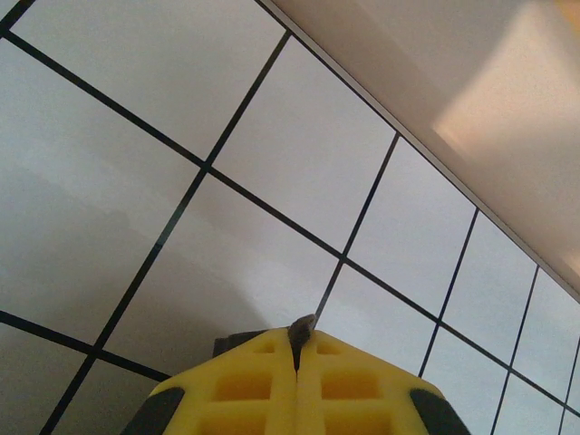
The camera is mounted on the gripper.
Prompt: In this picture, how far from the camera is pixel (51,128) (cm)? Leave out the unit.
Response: 15.4

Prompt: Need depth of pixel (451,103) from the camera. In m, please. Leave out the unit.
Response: 0.228

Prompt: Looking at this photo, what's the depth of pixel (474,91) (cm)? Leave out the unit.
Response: 21.3

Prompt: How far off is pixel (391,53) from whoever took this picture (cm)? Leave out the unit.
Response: 21.3

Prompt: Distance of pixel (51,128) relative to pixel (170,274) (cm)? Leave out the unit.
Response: 8.3

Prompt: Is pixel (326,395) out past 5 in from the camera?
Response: no

